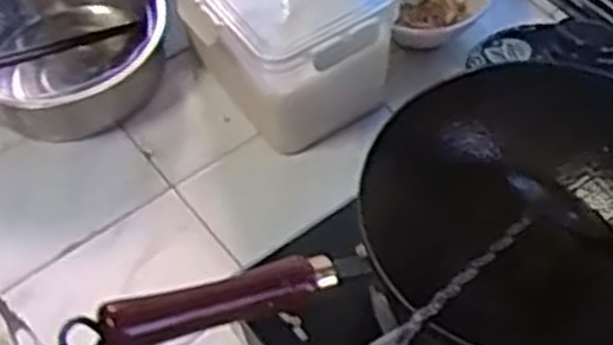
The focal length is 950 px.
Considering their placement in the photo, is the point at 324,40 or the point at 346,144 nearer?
the point at 324,40

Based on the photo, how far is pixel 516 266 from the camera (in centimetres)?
70.7

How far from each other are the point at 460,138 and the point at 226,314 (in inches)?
10.38

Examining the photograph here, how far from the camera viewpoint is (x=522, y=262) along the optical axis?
70.6 cm

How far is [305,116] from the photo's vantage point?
0.956 m

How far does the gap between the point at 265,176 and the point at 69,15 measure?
0.306 metres

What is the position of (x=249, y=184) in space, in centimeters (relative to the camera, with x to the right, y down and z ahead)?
(-5.4, 1.2, 90.2)

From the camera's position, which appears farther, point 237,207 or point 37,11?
point 37,11

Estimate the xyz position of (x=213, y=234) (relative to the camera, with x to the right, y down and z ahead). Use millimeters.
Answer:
(-86, 57, 877)

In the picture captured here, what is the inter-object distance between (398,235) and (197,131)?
25.5 cm

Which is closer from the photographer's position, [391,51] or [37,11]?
[391,51]

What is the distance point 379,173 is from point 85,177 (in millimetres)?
316

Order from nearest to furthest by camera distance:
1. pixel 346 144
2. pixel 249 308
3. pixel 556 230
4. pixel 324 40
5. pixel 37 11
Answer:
pixel 249 308
pixel 556 230
pixel 324 40
pixel 346 144
pixel 37 11

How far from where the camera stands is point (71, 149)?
94.7 centimetres

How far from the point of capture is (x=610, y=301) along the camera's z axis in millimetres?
697

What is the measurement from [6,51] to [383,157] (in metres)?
0.426

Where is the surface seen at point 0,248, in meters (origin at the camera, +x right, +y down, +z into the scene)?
(-0.286, 0.071, 0.891)

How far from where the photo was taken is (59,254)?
2.843 ft

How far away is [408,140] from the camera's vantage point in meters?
0.753

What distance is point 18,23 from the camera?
102.6cm

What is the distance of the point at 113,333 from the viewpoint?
1.857ft

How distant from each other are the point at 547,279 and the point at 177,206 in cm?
36.1

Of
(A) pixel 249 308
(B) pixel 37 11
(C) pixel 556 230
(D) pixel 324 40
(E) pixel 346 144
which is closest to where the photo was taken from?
(A) pixel 249 308
